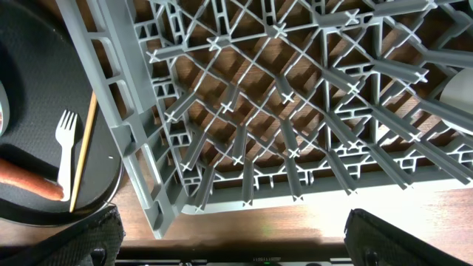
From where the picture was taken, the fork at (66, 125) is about 0.327 m away.
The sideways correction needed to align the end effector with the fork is 0.232 m left.
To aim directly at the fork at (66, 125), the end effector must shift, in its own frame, down.
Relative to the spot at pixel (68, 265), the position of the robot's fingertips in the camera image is higher.
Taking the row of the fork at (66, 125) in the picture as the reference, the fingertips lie below it.
